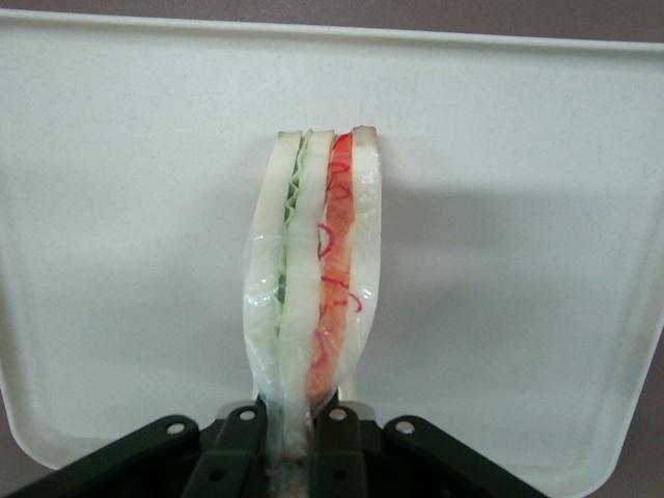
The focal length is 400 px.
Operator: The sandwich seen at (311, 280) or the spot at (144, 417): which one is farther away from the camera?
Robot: Probably the spot at (144, 417).
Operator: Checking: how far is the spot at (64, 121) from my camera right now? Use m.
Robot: About 0.203 m.
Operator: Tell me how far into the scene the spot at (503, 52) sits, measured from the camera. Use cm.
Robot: It's 18.9 cm away.
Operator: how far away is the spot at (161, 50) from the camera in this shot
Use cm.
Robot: Estimated at 19.2 cm.
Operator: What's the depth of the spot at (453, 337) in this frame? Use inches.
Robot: I'd say 9.3 in.
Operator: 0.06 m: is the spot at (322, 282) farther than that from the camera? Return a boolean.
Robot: True
